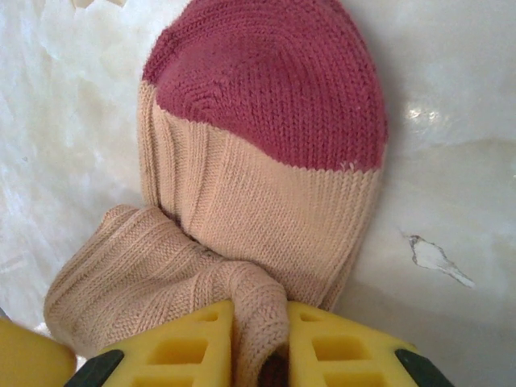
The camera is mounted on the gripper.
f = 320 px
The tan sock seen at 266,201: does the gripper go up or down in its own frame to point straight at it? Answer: Up
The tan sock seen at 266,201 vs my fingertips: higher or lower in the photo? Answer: Higher
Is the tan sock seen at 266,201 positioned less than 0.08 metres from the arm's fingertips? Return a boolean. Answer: True
